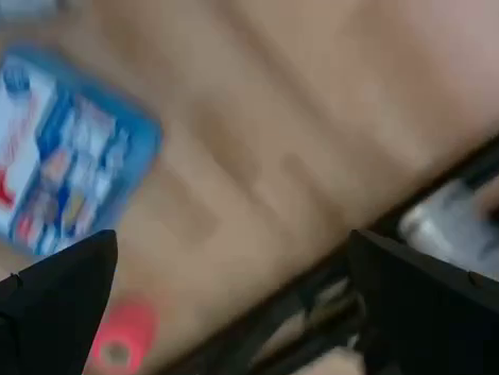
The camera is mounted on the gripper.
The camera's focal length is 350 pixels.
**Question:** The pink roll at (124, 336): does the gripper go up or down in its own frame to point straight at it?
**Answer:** down

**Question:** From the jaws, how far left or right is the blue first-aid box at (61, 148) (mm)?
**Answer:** left 126

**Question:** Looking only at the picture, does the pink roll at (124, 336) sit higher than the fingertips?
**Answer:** no

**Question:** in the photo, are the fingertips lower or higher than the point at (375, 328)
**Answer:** higher

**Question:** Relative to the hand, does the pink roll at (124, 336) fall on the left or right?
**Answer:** left

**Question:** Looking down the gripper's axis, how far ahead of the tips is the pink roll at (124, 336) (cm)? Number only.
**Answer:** 16

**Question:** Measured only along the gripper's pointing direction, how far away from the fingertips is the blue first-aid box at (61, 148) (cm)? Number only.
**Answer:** 16

